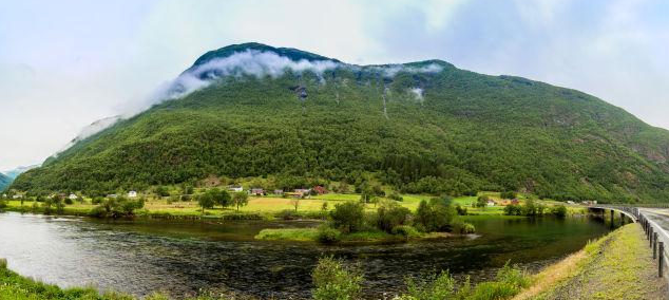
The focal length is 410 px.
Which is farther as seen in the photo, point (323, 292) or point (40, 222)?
point (40, 222)

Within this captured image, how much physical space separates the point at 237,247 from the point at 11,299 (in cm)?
3894

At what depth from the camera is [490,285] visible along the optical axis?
22.8 meters

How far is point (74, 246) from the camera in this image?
52552 mm

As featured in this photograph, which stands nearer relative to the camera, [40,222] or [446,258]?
[446,258]

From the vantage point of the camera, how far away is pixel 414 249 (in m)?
55.7

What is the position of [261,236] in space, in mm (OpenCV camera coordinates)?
(-11498, 13790, 66304)

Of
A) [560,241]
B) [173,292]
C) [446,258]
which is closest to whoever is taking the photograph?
[173,292]

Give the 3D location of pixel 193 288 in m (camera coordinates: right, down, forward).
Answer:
(-10.84, 10.83, 32.71)

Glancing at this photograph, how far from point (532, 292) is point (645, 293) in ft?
30.9

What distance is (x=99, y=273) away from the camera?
37.7 metres

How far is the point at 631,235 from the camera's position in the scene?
1309 inches

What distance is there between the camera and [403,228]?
7144 centimetres

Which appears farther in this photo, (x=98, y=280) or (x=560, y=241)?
(x=560, y=241)

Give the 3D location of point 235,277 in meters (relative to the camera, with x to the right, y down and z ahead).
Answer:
(-8.66, 11.35, 37.09)

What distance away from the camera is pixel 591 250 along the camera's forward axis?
1356 inches

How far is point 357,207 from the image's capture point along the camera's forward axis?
6988 centimetres

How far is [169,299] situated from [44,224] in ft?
216

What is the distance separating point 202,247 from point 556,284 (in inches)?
1787

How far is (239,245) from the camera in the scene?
188 feet

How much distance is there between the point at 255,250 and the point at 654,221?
43371mm

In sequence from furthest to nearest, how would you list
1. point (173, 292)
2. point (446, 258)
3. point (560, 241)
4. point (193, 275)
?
point (560, 241) → point (446, 258) → point (193, 275) → point (173, 292)

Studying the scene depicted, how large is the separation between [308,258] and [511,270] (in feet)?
88.2
